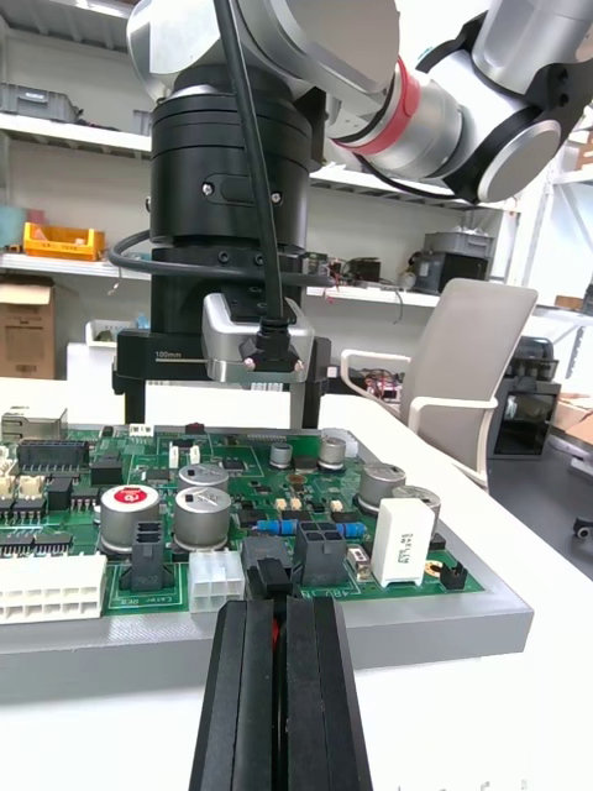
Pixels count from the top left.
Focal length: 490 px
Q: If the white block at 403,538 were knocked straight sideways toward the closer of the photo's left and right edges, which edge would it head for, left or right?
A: right
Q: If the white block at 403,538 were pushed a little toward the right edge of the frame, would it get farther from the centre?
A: yes
